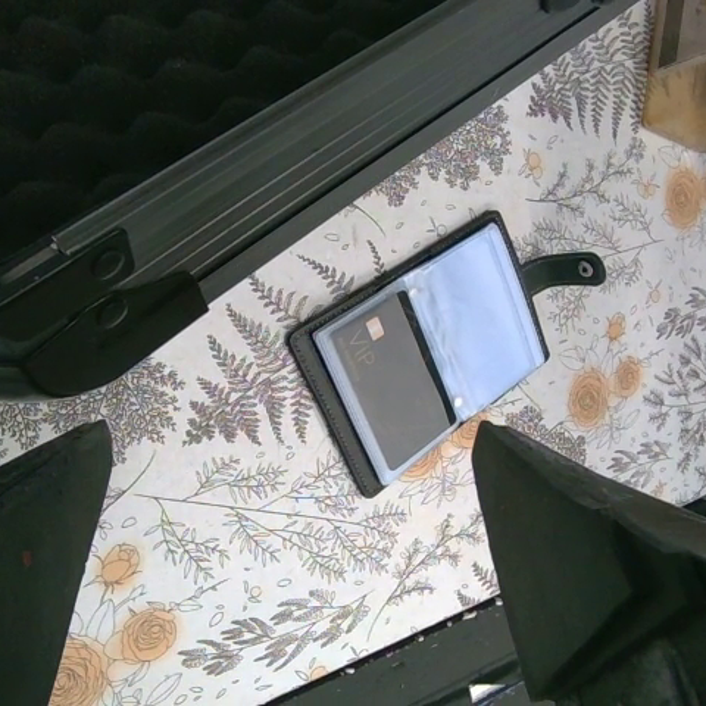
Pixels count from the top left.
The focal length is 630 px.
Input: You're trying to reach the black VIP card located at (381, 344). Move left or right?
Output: Right.
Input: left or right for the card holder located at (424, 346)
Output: Right.
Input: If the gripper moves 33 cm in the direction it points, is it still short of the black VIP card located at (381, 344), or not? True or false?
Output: False.
